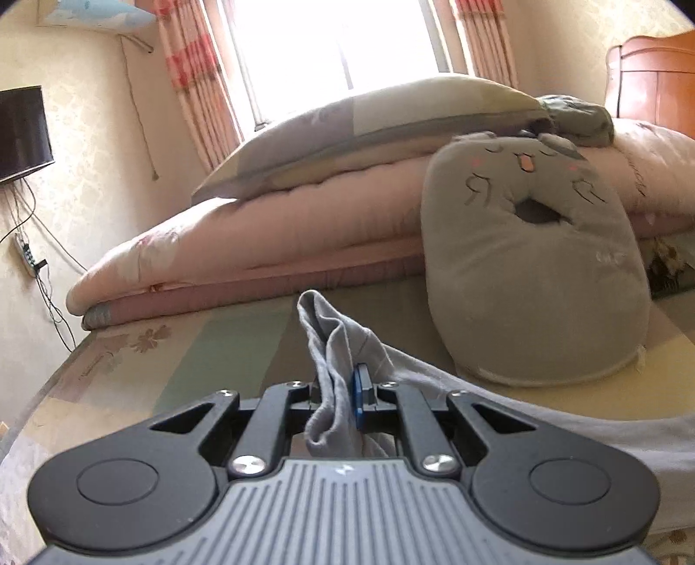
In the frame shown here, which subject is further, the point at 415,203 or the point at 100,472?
the point at 415,203

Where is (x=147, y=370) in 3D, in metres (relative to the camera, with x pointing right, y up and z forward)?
(-0.343, -0.132, 0.479)

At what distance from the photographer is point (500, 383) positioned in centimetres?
30.5

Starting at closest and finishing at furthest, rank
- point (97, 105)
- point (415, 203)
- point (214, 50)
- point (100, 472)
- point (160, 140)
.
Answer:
point (100, 472) < point (415, 203) < point (97, 105) < point (214, 50) < point (160, 140)

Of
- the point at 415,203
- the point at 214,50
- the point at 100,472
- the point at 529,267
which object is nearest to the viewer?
the point at 100,472

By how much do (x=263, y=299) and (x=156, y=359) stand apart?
0.762 feet

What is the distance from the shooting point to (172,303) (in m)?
0.616

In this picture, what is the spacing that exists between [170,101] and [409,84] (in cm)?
206.3

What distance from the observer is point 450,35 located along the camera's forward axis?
1536mm

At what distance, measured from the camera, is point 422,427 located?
0.077 metres

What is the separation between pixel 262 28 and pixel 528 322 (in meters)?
2.494

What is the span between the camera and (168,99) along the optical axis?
5.637 ft

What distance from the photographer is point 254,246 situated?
534 millimetres

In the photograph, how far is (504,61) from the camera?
1493mm

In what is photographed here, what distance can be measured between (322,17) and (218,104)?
3.143 feet

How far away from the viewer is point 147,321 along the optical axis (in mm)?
648

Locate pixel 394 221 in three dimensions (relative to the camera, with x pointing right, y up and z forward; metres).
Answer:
(0.075, 0.110, 0.480)

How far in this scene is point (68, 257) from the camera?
1.103 metres

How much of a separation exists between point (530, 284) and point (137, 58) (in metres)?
2.608

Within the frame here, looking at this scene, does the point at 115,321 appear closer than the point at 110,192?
Yes

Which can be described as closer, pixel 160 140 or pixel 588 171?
pixel 588 171

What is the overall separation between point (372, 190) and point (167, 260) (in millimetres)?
410

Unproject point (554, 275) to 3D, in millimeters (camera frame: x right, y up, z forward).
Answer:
(222, 20, 291)
